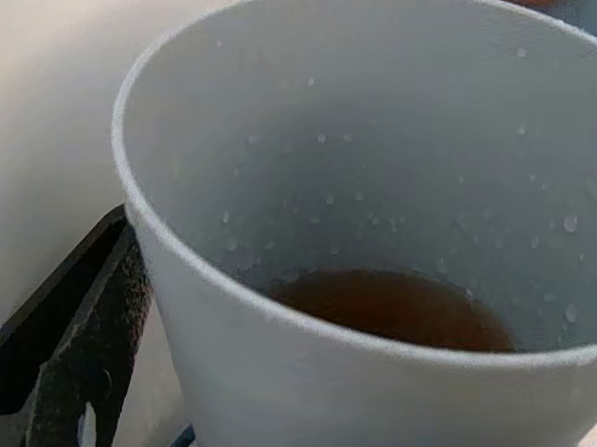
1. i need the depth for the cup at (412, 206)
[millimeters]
116 mm.
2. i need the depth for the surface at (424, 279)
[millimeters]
120 mm.
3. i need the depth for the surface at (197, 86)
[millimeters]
84 mm.
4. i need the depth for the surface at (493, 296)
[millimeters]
116 mm.
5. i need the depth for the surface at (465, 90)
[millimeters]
117 mm.
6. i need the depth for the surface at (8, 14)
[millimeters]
88 mm.
